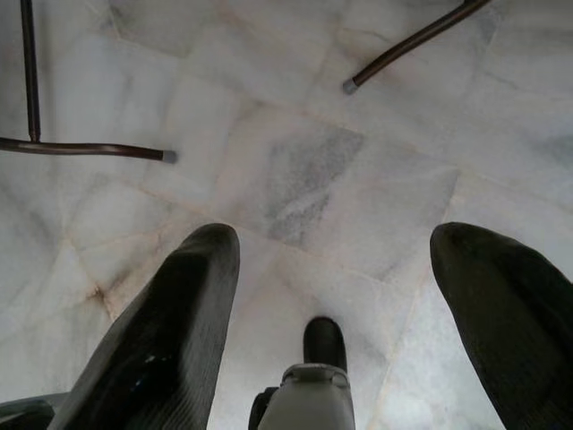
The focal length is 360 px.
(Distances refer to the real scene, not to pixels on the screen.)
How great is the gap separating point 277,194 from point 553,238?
49.0 centimetres

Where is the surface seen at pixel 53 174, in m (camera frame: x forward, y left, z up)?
(0.788, 0.511, 0.084)

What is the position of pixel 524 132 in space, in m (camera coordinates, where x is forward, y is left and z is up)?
(0.660, -0.433, 0.147)

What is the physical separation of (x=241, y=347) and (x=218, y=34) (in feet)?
2.178

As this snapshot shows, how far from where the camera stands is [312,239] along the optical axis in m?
0.673

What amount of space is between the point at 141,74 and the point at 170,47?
9.0cm

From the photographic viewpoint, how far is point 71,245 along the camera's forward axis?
74.7cm

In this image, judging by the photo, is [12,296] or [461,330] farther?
[12,296]

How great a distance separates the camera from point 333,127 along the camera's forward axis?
27.92 inches

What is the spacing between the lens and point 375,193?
67.3 cm

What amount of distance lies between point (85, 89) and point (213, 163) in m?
0.380

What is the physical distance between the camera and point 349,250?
66.0 cm

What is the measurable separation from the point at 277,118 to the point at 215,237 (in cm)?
67.2

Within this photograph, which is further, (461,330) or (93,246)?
(93,246)

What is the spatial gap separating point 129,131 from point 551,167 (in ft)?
2.727

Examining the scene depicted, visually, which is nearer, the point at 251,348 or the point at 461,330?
the point at 461,330

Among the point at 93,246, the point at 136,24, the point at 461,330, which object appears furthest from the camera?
the point at 136,24

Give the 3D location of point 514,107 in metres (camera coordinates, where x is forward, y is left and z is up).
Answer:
(0.672, -0.423, 0.197)

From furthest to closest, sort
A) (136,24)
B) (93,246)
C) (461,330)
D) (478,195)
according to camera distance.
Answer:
(136,24) > (93,246) > (478,195) > (461,330)

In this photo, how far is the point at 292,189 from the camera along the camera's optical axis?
2.286 ft

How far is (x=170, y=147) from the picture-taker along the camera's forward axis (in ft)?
2.484

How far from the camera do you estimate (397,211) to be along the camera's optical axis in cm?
66.1

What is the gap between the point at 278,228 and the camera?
0.686 m
